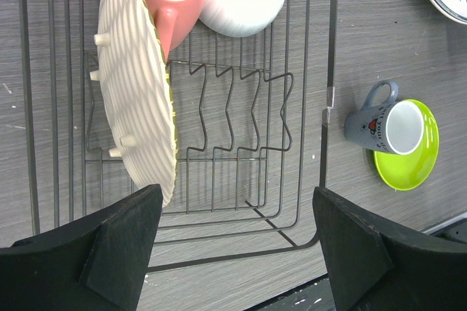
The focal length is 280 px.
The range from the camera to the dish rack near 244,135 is 36.8cm.
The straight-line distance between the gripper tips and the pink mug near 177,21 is 14.9cm.
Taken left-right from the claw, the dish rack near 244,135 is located 0.7cm to the right.
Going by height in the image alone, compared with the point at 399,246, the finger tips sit higher.
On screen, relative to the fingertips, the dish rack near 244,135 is higher.
